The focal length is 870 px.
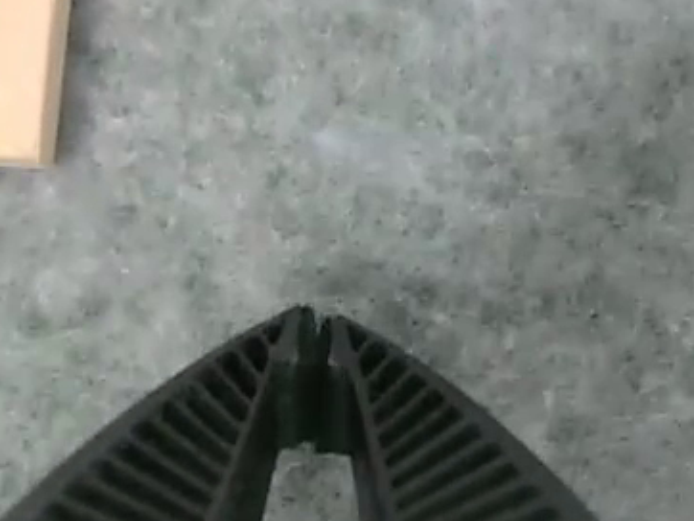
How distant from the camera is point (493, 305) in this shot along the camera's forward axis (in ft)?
0.472

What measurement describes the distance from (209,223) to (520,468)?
0.066 metres

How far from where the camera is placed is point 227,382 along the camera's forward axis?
112mm

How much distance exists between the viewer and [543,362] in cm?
14.4

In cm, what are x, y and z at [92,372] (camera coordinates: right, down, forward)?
(-3.9, 1.7, 13.8)

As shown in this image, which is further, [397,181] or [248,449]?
[397,181]

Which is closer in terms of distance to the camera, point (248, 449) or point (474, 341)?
point (248, 449)

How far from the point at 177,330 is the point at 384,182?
4.1cm

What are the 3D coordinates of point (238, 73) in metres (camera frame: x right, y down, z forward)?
(-0.018, -0.031, 0.141)

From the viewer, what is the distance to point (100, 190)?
0.454ft

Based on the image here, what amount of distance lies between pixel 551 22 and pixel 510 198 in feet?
0.103

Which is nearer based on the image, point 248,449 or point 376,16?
point 248,449

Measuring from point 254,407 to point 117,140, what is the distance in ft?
0.178

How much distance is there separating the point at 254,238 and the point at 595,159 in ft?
0.193

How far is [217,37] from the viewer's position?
141 millimetres

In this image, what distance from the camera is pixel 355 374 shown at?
0.116 meters

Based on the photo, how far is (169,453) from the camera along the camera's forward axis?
3.99 inches

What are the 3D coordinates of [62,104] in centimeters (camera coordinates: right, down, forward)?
(-4.6, -2.5, 13.9)

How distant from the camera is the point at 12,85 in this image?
133mm

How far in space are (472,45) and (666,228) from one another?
0.148ft

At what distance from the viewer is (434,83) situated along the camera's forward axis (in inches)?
5.67
